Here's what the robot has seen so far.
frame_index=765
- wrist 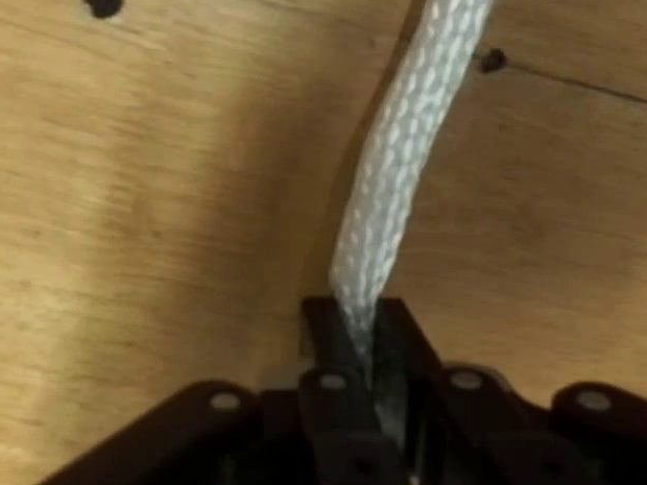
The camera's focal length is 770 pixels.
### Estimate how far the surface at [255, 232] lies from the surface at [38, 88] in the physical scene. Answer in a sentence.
The vector from the surface at [38, 88] to the surface at [255, 232] has a length of 2.4 in.

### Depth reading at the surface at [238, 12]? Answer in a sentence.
The range from the camera to the surface at [238, 12] is 6.9 in.

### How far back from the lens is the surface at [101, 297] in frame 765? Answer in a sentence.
The picture puts the surface at [101, 297] in frame 765 at a depth of 7.3 in.

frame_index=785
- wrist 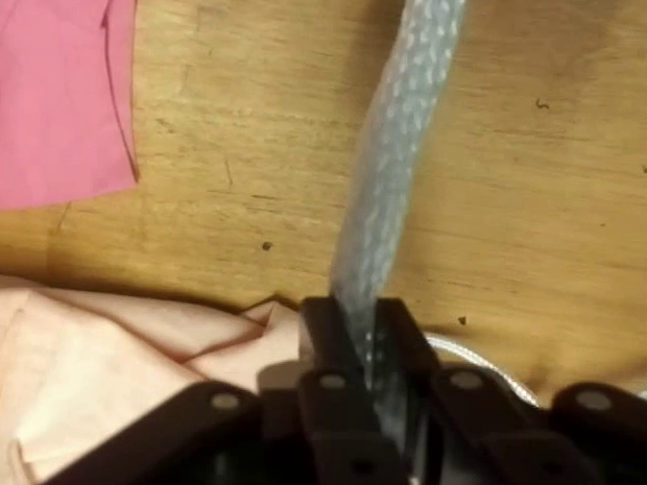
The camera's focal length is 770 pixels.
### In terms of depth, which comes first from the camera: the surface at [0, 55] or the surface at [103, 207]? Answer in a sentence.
Between the surface at [103, 207] and the surface at [0, 55], the nearer to the camera turns out to be the surface at [0, 55].

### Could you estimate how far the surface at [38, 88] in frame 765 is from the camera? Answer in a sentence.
In camera coordinates, the surface at [38, 88] in frame 765 has a depth of 6.7 in.

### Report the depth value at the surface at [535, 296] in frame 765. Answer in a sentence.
By my estimate, the surface at [535, 296] in frame 765 is 8.0 in from the camera.

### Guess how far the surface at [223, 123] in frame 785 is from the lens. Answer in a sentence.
The range from the camera to the surface at [223, 123] in frame 785 is 12.1 in.

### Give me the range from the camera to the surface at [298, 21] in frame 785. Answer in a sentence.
The camera is separated from the surface at [298, 21] in frame 785 by 11.2 in.

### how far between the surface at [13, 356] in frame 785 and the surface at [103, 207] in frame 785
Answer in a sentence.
The surface at [13, 356] in frame 785 and the surface at [103, 207] in frame 785 are 3.0 in apart.

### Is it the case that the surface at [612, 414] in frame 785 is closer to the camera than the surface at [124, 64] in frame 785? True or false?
true

